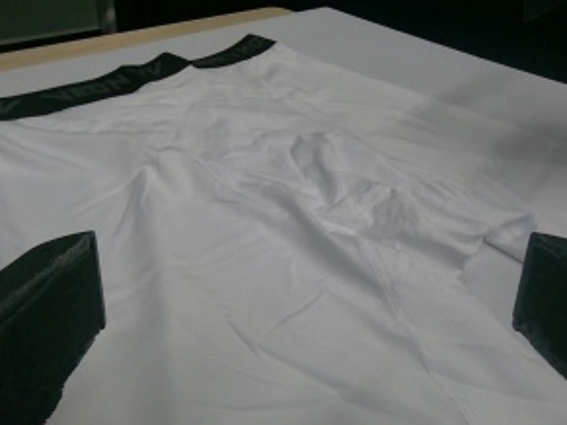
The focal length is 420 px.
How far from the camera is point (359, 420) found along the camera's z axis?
0.160m

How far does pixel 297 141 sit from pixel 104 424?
233 mm

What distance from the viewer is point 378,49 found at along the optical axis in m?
0.536

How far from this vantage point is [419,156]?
0.324 m

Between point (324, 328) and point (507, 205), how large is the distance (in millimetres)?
175

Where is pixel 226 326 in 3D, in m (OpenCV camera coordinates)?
(-0.025, 0.050, 0.184)

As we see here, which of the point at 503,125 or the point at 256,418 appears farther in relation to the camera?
the point at 503,125

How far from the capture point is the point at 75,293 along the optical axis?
0.240ft

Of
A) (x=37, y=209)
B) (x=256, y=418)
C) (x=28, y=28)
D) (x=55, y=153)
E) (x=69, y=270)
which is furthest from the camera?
(x=28, y=28)

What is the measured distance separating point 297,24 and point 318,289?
1.567ft

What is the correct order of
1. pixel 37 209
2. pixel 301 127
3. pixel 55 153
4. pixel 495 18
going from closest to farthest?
pixel 37 209 < pixel 55 153 < pixel 301 127 < pixel 495 18

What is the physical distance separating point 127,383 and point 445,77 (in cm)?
46.1

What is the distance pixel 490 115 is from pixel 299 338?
1.081ft

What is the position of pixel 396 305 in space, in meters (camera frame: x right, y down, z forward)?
(0.055, 0.045, 0.206)

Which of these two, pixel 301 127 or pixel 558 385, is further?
pixel 301 127

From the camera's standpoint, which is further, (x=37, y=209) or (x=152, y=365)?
(x=37, y=209)

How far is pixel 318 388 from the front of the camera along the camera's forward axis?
0.168 meters

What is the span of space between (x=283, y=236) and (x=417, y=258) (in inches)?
2.95

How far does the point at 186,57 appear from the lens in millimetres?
439

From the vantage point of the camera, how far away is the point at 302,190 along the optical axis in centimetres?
27.4

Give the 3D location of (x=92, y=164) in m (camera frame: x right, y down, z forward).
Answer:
(-0.122, -0.030, 0.265)

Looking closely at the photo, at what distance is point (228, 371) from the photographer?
16.8cm

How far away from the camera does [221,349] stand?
0.175 metres
